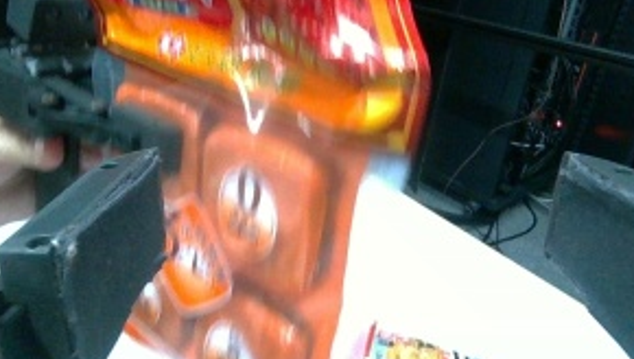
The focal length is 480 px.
Query: Can you tell if the orange bag at (x=272, y=156) is more than 13 cm away from the camera? Write 1 for yes and 0 for no.
Result: 1
Query: How far from the orange bag at (x=272, y=156) is point (x=339, y=292) in cm?
Result: 6.8 cm
Query: Looking at this photo, what's the depth of point (x=438, y=53) in cm?
Result: 165.6 cm
Query: What's the length of the vector from point (x=27, y=336) to point (x=84, y=106) in cm?
Result: 18.0 cm
Query: Where along the depth axis is point (x=339, y=292), counting from the camera in cm?
Result: 21.2 cm
Query: I'd like the distance from the camera to point (x=534, y=182). Measure in cm.
Result: 204.2 cm
